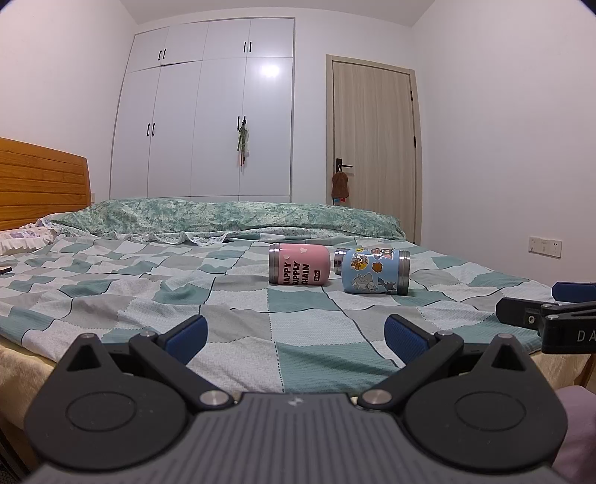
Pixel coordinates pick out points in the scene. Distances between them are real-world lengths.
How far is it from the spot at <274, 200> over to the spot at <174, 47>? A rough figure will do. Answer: ~1.9 m.
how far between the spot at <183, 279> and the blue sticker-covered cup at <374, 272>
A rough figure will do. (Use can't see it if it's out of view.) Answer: ~0.3 m.
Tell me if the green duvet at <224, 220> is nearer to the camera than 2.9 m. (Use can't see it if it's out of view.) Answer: Yes.
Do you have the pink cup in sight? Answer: Yes.
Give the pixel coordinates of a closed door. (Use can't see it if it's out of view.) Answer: <373, 142>
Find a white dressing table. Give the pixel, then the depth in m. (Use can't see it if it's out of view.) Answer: can't see it
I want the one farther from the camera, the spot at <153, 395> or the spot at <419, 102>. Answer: The spot at <419, 102>.
